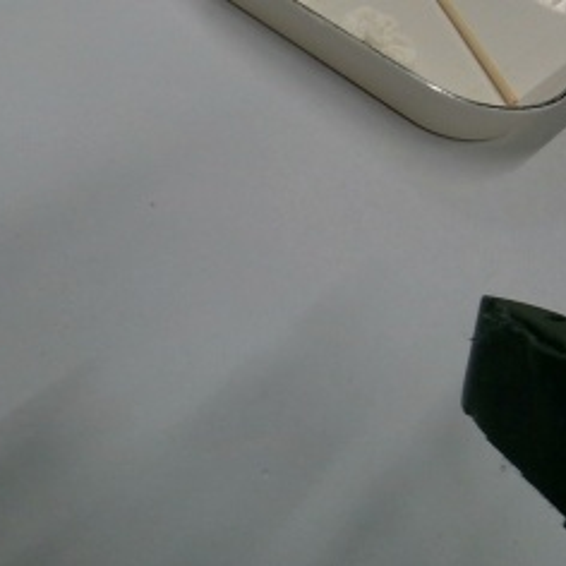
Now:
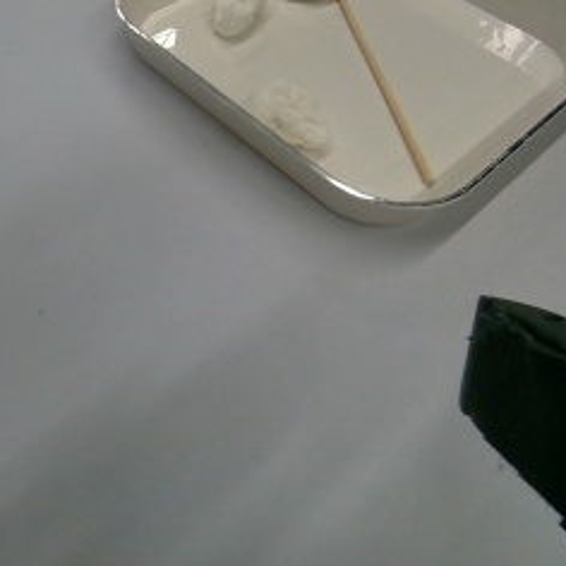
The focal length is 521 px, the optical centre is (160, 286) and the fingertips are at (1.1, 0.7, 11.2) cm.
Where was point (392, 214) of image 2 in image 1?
[484, 119]
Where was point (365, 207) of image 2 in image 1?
[462, 112]
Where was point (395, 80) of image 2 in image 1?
[467, 17]
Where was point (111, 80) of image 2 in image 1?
[194, 17]
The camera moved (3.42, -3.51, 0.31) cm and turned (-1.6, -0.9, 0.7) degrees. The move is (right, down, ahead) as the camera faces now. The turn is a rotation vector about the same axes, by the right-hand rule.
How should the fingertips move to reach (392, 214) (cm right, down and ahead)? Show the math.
Same point in image 1: (484, 119)
Lens distortion: small
Corrected for the turn = (484, 119) rotated by (1.6, 0.9, -0.7) degrees = (496, 97)
Parallax in y = 97 - 214 = -117 px
Pixels from centre = 97 - 286 = -189 px
Depth = (focal length × move down - pixels from centre × move ahead) / parallax = (521 × (-3.51) - (-189) × 0.31) / (-117) = (-1828.71 - (-58.59)) / (-117) = -1770.12 / (-117) = 15.1 cm
Right of the camera = (x - centre x) × depth / focal length = (392 - 160) × 15.1 / 521 = 6.7 cm
Down from the camera = (y - centre y) × depth / focal length = (214 - 286) × 15.1 / 521 = -2.1 cm
Offset = (right, down, depth) - fingertips = (6.7, -2.1, 15.1) - (1.1, 0.7, 11.2) = (5.6, -2.8, 3.9) cm
Would the fingertips close on that exact spot? no
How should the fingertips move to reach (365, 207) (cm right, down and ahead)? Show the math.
Same point in image 1: (462, 112)
Lens distortion: small
Corrected for the turn = (462, 112) rotated by (1.6, 0.9, -0.7) degrees = (474, 90)
Parallax in y = 90 - 207 = -117 px
Pixels from centre = 90 - 286 = -196 px
Depth = (focal length × move down - pixels from centre × move ahead) / parallax = (521 × (-3.51) - (-196) × 0.31) / (-117) = (-1828.71 - (-60.76)) / (-117) = -1767.95 / (-117) = 15.1 cm
Right of the camera = (x - centre x) × depth / focal length = (365 - 160) × 15.1 / 521 = 5.9 cm
Down from the camera = (y - centre y) × depth / focal length = (207 - 286) × 15.1 / 521 = -2.3 cm
Offset = (right, down, depth) - fingertips = (5.9, -2.3, 15.1) - (1.1, 0.7, 11.2) = (4.8, -3.0, 3.9) cm
Would the fingertips close on that exact spot? no
